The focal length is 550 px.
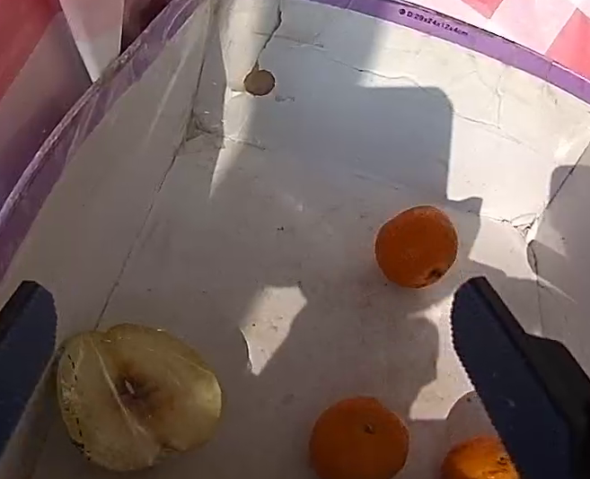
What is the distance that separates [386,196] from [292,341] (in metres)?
0.122

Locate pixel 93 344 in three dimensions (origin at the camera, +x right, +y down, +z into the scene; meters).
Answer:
(-0.077, 0.043, 0.204)

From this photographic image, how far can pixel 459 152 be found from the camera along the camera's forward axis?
32.8cm

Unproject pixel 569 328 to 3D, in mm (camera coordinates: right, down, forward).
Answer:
(154, 56, 284)

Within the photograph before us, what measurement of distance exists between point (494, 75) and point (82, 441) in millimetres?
273

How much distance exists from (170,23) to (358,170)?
170 millimetres

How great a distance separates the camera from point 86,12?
154 millimetres

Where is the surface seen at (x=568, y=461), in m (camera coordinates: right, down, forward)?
(0.039, 0.034, 0.069)

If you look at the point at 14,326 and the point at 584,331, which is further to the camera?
the point at 584,331

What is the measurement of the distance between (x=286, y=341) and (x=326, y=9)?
0.172m

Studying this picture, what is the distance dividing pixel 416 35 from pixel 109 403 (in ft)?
0.774

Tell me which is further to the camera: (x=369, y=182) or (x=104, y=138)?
(x=369, y=182)

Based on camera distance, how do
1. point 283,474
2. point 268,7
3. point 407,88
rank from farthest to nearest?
point 407,88 → point 268,7 → point 283,474

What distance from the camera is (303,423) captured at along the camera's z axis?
0.241 meters

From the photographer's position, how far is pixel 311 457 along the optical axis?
9.08 inches

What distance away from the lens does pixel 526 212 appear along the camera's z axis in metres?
0.345

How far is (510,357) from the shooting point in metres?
0.089

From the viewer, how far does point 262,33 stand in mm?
284

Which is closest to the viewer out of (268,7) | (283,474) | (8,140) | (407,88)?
(8,140)

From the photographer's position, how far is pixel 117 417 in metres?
0.191

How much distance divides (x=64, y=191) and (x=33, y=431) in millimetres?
100

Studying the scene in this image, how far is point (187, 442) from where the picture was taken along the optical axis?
19.7cm

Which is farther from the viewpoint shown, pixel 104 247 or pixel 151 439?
pixel 104 247
